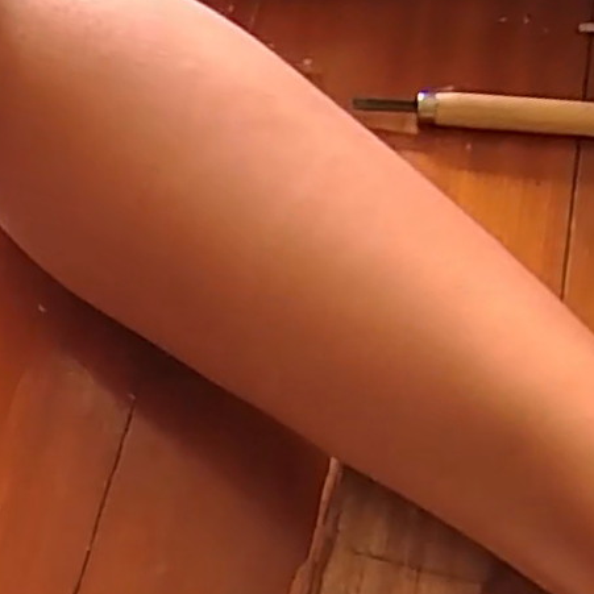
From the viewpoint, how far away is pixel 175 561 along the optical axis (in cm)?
22.7

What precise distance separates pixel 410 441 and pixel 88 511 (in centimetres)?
11.3

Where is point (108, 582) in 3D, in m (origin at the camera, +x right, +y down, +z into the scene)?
(-0.056, 0.084, 0.224)

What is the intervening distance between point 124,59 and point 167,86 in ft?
0.04

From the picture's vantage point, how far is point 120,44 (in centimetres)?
19.7

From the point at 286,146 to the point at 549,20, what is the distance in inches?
7.88

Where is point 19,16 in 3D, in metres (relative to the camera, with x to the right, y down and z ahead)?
(-0.067, -0.066, 0.204)

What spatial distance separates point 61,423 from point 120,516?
3.7cm

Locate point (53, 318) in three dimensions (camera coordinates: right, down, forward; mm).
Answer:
(-81, 8, 266)

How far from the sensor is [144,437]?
24.7cm

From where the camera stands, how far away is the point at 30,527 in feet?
0.76

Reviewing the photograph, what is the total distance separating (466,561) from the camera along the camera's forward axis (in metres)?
0.20

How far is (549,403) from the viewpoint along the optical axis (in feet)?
0.51

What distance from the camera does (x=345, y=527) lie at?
200mm

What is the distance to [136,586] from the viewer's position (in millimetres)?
224

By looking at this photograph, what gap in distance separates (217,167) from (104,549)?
0.389ft

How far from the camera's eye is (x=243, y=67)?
0.20 m
